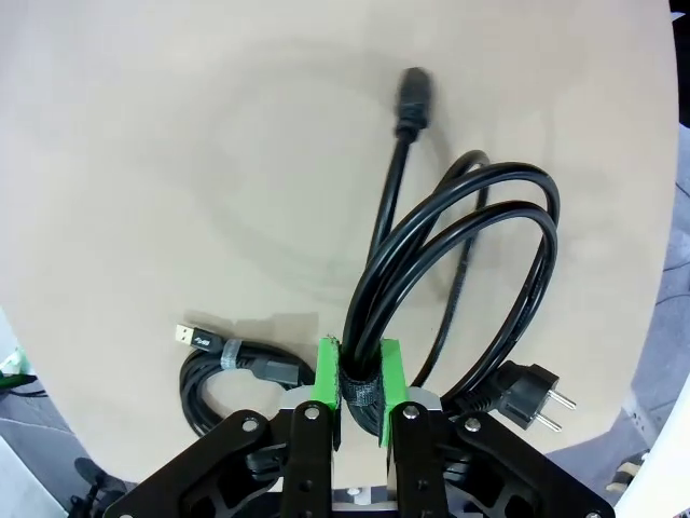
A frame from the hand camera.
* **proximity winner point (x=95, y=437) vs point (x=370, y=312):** point (x=370, y=312)
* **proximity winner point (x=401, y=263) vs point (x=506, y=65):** point (x=401, y=263)
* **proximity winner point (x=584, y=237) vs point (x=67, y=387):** point (x=584, y=237)
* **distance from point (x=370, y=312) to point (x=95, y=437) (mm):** 390
